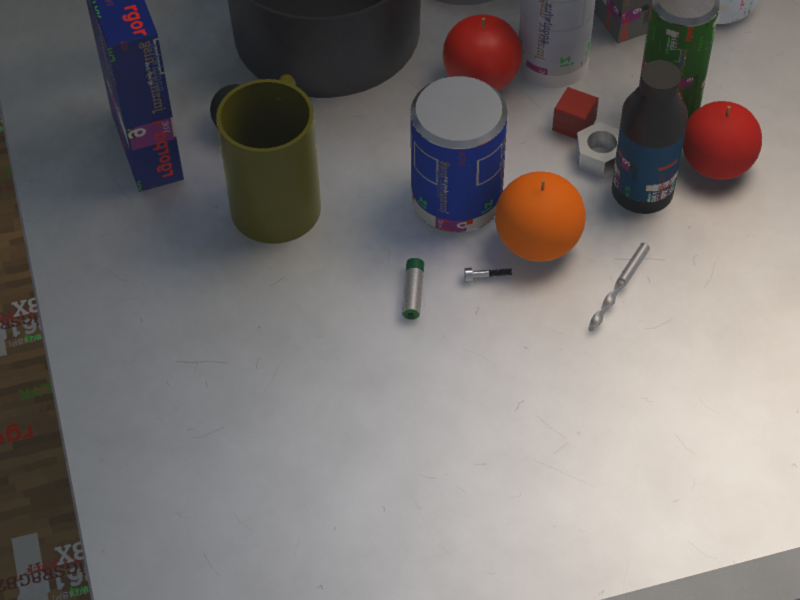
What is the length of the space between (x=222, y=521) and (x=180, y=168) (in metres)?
0.322

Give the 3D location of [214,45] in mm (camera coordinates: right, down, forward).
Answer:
(-163, -223, 1478)

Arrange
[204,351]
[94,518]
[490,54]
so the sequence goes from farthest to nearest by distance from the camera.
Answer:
[490,54] > [204,351] > [94,518]

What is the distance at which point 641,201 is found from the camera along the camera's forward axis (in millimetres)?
1348

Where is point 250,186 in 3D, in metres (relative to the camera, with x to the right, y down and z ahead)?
(-0.115, -0.087, 1.293)

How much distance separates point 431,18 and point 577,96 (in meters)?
0.173

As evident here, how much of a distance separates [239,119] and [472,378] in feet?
0.900

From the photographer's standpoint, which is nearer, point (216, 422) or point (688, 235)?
point (216, 422)

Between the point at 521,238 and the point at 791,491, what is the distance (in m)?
0.276

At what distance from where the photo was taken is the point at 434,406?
125.5 cm

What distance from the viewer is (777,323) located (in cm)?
129.5

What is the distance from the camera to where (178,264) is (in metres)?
1.336

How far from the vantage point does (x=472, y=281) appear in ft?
4.323

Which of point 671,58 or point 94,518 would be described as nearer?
point 94,518

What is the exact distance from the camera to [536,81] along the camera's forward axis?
1442 mm

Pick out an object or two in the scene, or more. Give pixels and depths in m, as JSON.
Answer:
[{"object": "mug", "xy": [275, 175], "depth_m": 1.280}, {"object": "bottle", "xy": [650, 140], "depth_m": 1.289}]

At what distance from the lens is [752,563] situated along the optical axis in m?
0.642

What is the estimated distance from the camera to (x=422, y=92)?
1292 mm
